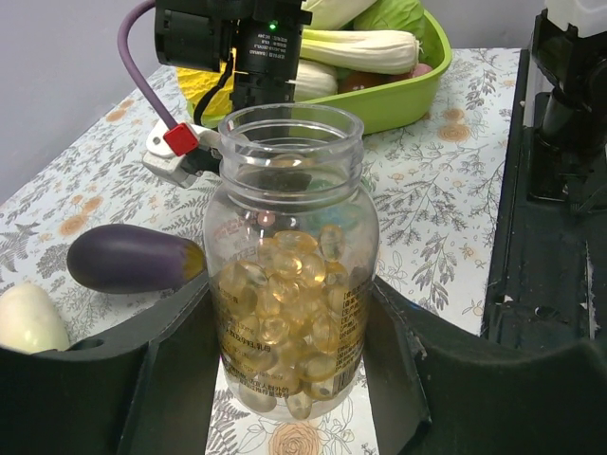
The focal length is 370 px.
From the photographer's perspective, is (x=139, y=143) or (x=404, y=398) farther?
(x=139, y=143)

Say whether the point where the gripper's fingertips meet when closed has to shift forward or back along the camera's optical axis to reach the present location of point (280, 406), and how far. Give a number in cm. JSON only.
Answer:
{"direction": "back", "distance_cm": 3.2}

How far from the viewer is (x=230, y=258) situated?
96 millimetres

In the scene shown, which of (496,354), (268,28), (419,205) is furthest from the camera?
(419,205)

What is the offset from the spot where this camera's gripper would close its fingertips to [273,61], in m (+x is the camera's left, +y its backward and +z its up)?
(0.018, -0.163, 0.161)

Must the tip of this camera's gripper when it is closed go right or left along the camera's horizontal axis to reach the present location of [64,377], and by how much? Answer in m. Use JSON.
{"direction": "left", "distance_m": 0.028}

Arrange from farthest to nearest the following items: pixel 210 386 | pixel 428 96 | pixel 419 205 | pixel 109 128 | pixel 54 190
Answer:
pixel 109 128 > pixel 54 190 > pixel 428 96 > pixel 419 205 > pixel 210 386

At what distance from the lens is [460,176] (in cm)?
42.6

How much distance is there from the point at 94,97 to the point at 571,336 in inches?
32.59

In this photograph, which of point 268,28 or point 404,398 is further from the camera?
point 268,28

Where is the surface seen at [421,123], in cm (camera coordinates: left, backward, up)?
(-17.0, -50.3, 14.6)

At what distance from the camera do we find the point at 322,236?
0.294ft

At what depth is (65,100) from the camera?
67.6 centimetres

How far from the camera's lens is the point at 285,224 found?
8.8 cm

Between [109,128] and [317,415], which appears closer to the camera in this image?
[317,415]

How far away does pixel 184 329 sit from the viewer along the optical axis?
0.09m

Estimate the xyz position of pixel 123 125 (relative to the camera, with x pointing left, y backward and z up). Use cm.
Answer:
(31.7, -68.0, 19.4)

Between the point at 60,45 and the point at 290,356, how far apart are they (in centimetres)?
77.6

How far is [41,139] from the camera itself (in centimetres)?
65.0

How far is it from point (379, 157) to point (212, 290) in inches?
15.92

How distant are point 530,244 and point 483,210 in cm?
5.6

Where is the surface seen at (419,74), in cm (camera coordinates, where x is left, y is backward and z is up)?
(-15.2, -45.5, 19.3)

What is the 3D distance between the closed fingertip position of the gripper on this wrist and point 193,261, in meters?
0.25

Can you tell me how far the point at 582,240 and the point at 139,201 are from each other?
1.707ft

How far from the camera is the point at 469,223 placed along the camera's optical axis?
0.38 meters

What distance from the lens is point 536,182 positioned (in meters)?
0.39

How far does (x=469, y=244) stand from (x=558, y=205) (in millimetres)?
104
